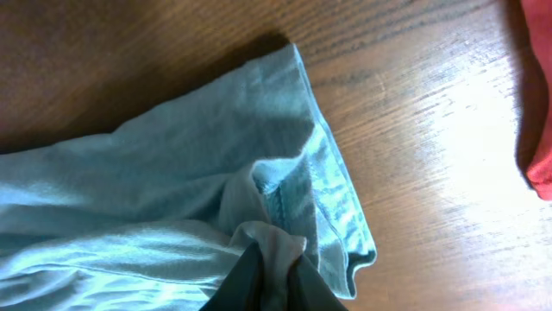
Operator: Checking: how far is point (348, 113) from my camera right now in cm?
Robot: 13.8 cm
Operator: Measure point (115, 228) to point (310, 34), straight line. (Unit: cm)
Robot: 15.5 cm
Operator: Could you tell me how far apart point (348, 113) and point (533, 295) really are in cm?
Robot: 20.9 cm
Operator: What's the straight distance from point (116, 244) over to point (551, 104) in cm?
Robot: 23.9 cm
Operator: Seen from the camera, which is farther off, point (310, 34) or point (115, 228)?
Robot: point (115, 228)
